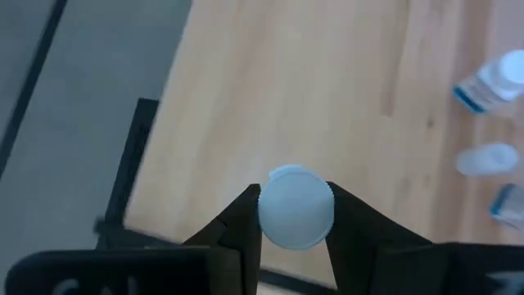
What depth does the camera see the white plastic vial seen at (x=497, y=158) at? Around 0.287 meters.
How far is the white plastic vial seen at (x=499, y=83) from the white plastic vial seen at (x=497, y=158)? Around 0.084 meters.
